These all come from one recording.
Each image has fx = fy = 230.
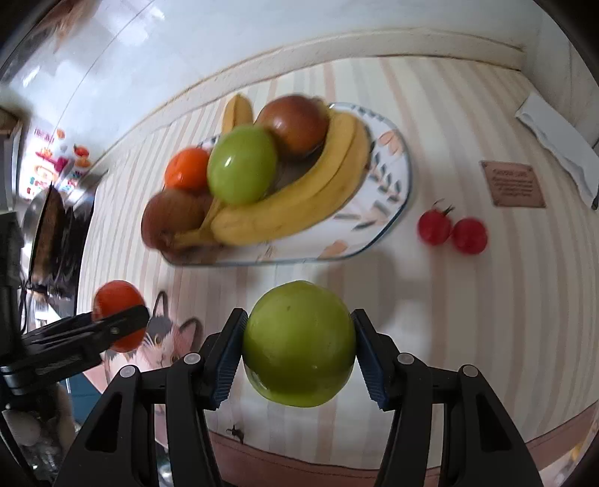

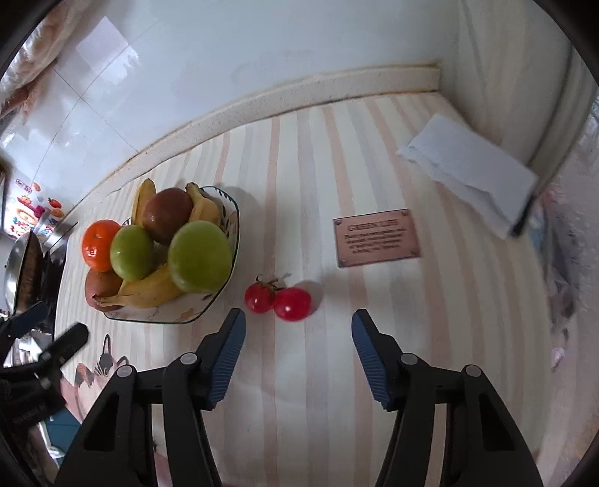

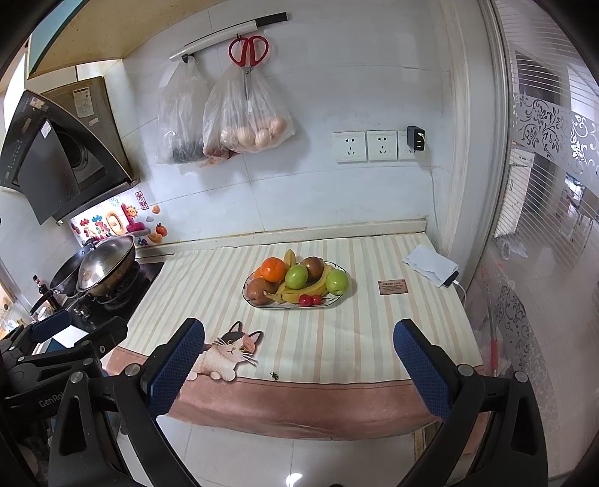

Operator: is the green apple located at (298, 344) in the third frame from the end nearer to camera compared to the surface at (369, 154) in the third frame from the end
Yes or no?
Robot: Yes.
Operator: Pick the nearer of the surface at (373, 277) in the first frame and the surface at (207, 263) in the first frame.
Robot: The surface at (373, 277) in the first frame, it seems.
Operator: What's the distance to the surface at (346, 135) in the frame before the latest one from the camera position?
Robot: It's about 25.5cm away.
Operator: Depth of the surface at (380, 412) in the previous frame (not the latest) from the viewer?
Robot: The surface at (380, 412) in the previous frame (not the latest) sits about 14.2cm away.
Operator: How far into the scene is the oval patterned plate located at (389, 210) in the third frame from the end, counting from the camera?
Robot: That's 15.5cm.
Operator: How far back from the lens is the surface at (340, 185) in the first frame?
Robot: Approximately 16.4cm.
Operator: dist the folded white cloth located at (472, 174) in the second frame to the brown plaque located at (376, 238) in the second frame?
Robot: It's about 12.3cm.
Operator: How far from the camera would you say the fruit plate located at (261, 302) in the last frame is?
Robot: Close to 55.1cm.
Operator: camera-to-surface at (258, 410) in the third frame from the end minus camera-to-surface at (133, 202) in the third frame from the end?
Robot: Something like -16.1cm.
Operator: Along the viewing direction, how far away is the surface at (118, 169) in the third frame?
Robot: Somewhere near 55.8cm.
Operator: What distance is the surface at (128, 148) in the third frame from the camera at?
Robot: It's 60.0cm away.
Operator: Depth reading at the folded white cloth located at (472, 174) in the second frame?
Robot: Depth: 17.0cm.
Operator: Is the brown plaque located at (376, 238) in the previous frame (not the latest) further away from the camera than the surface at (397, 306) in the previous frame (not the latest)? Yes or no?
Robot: Yes.
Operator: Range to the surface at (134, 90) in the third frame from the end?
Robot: Its depth is about 26.6cm.
